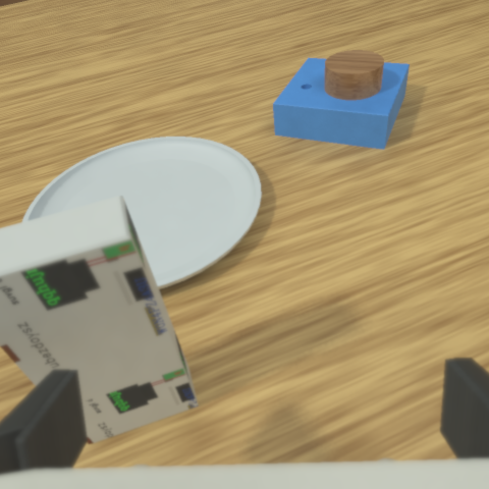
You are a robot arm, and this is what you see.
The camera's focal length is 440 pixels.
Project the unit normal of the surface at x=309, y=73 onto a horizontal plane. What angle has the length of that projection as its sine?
roughly 0°

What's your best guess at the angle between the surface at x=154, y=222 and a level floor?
roughly 0°

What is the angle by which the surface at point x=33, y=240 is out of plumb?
roughly 90°

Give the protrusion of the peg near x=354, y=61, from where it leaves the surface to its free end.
roughly 1.8cm

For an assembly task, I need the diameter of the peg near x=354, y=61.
roughly 4.0cm

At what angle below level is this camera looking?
roughly 44°

